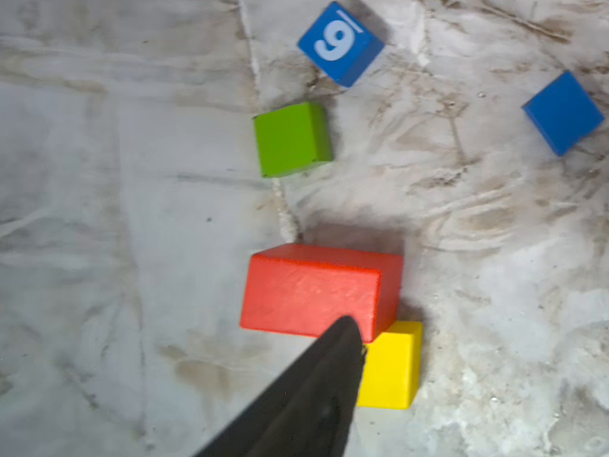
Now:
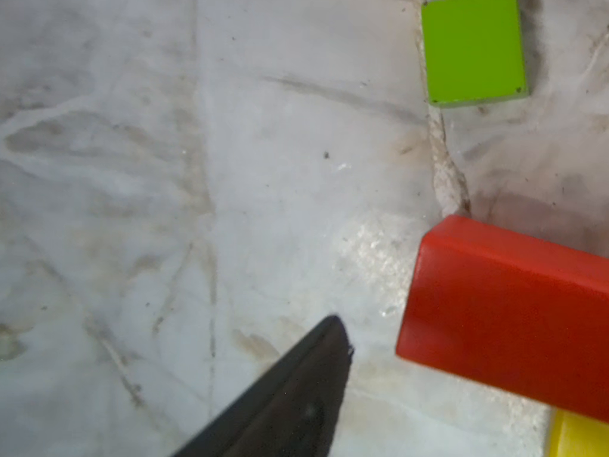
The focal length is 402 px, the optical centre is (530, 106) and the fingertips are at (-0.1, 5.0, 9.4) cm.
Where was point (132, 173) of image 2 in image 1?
[80, 253]
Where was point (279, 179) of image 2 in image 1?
[179, 240]
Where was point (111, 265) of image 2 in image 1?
[69, 317]
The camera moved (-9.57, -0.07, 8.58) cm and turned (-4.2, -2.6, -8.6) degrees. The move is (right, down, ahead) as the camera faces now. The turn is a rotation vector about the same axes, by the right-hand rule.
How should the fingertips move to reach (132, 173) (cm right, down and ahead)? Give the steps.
In image 1: (80, 253)
Lens distortion: small, but non-square pixels can throw off triangulation
Estimated depth ≈ 14.0 cm
Right of the camera = (x − centre x) × depth / focal length = (132 − 530) × 14.0 / 402 = -13.9 cm
Down from the camera = (y − centre y) × depth / focal length = (173 − 106) × 14.0 / 402 = 2.3 cm
Offset = (right, down, depth) − fingertips = (-13.9, 2.3, 14.0) − (-0.1, 5.0, 9.4) = (-13.8, -2.7, 4.6) cm
Is that point where the fingertips would close? no
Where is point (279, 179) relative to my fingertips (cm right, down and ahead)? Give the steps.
In image 1: (179, 240)
Lens distortion: small
Corrected for the turn = (179, 240) rotated by (4.2, 2.6, 8.6) degrees = (202, 154)
Disparity in x = 202 − 279 = -77 px
Pixels from centre = 202 − 530 = -328 px
Depth = (focal length × move right − pixels from centre × move ahead) / disparity = (402 × (-9.57) − (-328) × 8.58) / (-77) = (-3847.14 − (-2814.24)) / (-77) = -1032.9 / (-77) = 13.4 cm
Right of the camera ≈ -8.3 cm
Down from the camera ≈ 2.3 cm
Offset = (right, down, depth) − fingertips = (-8.3, 2.3, 13.4) − (-0.1, 5.0, 9.4) = (-8.2, -2.7, 4.0) cm
Is that point where the fingertips would close? no
